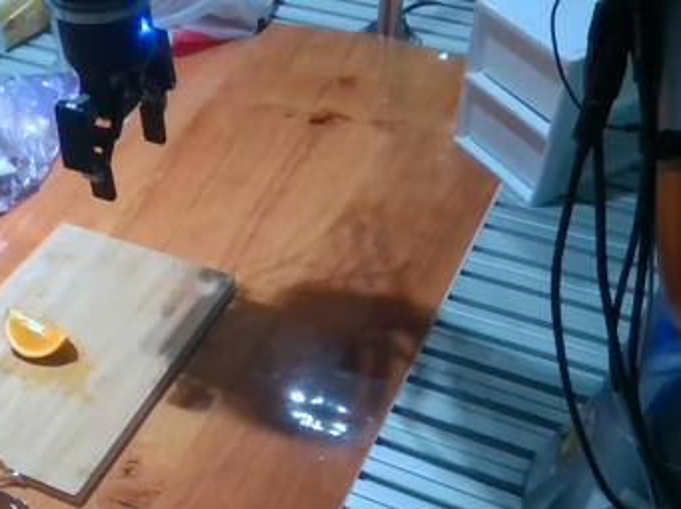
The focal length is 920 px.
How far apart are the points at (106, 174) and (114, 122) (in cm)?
4.7
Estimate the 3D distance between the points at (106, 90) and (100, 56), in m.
0.034
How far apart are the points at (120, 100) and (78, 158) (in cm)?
5.9
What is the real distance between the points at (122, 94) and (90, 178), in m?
0.078
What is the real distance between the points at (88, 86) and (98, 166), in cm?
6.7
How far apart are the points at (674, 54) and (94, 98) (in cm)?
43.5
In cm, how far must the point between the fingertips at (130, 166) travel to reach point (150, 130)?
4.4
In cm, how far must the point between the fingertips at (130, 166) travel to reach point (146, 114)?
5.1
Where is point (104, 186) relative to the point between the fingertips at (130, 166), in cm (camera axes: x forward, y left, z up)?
-4.3, 1.7, -2.6
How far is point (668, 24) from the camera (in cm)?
48.6
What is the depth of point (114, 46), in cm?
71.2
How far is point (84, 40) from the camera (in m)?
0.710
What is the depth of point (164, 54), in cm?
80.7
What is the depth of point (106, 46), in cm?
71.1
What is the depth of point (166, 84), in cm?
83.4
